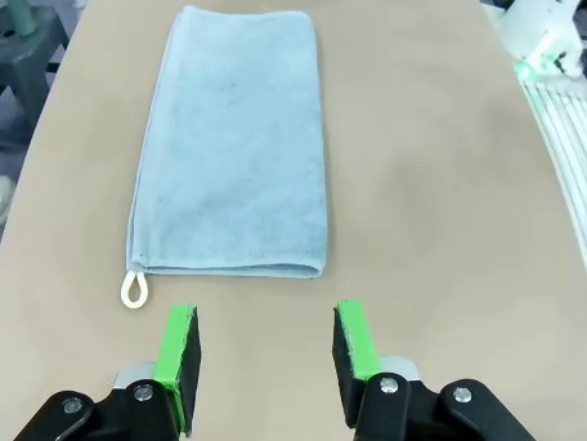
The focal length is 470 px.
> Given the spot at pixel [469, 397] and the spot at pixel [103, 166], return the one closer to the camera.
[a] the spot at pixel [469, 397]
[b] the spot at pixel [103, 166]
a
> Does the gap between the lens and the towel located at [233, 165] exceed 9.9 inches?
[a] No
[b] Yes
b
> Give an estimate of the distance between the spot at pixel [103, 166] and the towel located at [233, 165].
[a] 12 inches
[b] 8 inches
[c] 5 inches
c
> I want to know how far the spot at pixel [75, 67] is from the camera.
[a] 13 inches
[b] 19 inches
b
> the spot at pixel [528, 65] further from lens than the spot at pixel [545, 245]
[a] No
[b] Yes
b
